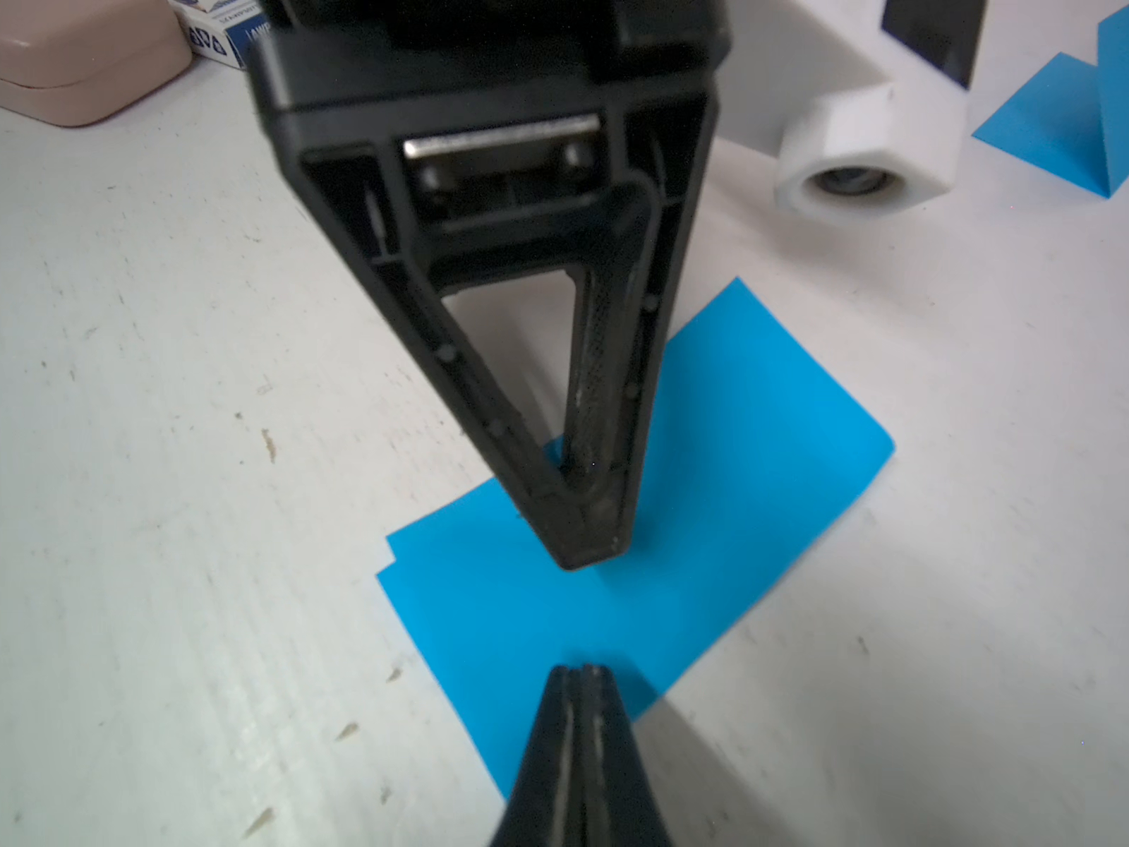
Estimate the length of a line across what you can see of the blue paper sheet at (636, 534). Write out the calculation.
Actual size ≈ 12.9 cm
Edges: (439, 681), (838, 386)
Apparent size = √((838 - 439)² + (681 - 386)²) = 496 px
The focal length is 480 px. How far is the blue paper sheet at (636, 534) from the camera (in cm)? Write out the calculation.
Depth = focal length × actual size / apparent size = 480 × 12.9 / 496 = 12.5 cm
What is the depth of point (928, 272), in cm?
16.8
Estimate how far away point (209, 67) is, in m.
0.219
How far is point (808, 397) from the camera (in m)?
0.139
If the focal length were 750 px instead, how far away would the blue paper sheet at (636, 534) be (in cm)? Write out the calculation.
Depth = focal length × actual size / apparent size = 750 × 12.9 / 496 = 19.5 cm
